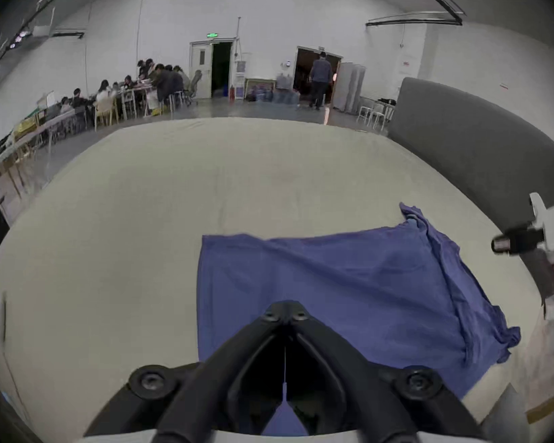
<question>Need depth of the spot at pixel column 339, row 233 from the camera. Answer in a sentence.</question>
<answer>Judging by eye, the spot at pixel column 339, row 233 is 0.36 meters from the camera.</answer>
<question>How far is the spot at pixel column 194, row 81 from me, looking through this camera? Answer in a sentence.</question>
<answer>In this image, the depth of the spot at pixel column 194, row 81 is roughly 3.90 meters.</answer>
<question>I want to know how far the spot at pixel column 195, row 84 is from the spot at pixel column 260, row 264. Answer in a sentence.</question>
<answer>Measured point to point, the spot at pixel column 195, row 84 and the spot at pixel column 260, row 264 are 5.72 meters apart.</answer>
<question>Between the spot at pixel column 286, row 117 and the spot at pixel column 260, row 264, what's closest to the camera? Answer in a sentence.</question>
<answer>Of the spot at pixel column 286, row 117 and the spot at pixel column 260, row 264, the one in front from the camera's view is the spot at pixel column 260, row 264.</answer>
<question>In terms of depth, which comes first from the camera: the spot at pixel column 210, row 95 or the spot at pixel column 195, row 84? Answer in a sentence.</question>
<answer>Of the two, the spot at pixel column 210, row 95 and the spot at pixel column 195, row 84, the one nearest the camera is the spot at pixel column 195, row 84.</answer>
